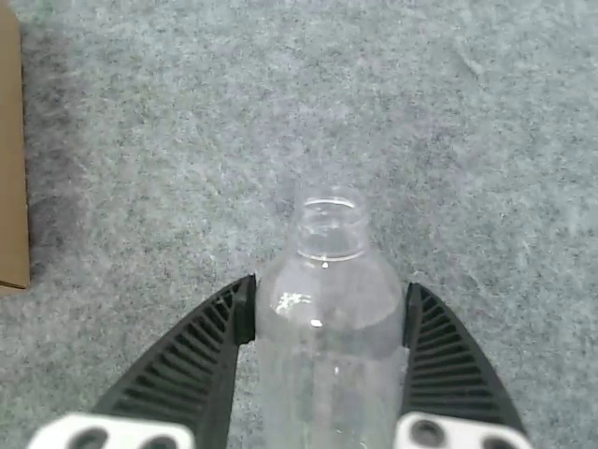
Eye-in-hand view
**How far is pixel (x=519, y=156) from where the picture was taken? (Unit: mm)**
224 mm

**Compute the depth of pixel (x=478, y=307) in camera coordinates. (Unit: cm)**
19.5 cm

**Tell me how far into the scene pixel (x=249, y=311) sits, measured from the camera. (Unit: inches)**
4.8 in

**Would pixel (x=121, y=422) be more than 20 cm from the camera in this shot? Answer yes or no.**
no

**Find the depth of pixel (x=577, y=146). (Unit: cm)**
22.8 cm

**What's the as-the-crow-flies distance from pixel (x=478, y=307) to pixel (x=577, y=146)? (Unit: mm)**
109 mm

